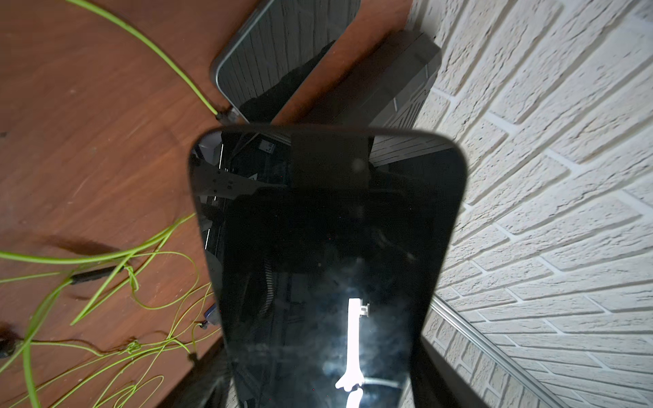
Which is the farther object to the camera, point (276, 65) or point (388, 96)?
point (388, 96)

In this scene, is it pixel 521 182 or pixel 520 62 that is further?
pixel 521 182

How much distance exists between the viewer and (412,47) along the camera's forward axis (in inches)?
11.32

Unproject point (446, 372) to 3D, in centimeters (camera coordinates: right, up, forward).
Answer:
(3.8, -4.7, 7.0)

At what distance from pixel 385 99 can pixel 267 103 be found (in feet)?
0.440

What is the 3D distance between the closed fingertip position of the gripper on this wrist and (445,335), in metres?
0.857

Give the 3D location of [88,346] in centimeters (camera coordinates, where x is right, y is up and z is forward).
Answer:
(-21.6, -11.8, 20.9)

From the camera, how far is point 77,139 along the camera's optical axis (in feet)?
0.388

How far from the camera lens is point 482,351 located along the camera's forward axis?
0.746 m

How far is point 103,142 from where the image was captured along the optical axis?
5.05 inches

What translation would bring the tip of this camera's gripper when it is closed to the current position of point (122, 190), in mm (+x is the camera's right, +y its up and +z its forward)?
(-133, 63, 57)

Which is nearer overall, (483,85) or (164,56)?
(164,56)

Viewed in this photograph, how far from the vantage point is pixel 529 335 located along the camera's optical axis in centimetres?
59.5

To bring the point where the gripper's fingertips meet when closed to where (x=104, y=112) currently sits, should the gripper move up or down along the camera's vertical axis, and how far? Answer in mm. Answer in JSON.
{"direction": "up", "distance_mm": 99}

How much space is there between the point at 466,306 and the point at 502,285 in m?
0.199

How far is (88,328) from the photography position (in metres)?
0.197

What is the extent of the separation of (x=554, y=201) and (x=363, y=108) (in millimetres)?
350

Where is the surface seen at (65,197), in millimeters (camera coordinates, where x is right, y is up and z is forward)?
(-145, 7, 129)

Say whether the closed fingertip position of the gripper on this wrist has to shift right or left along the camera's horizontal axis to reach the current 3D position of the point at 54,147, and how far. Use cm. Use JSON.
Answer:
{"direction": "left", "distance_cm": 13.3}

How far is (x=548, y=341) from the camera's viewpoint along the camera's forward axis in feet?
1.841

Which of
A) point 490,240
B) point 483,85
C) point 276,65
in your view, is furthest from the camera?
point 490,240

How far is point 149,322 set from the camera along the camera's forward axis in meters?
0.265

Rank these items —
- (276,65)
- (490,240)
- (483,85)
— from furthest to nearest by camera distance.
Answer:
(490,240) > (483,85) > (276,65)

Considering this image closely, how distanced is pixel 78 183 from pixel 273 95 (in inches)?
5.76

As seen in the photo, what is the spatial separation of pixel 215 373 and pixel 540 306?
2.280ft

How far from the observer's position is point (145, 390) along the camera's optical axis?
0.363 m

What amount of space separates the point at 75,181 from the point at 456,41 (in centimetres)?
42.7
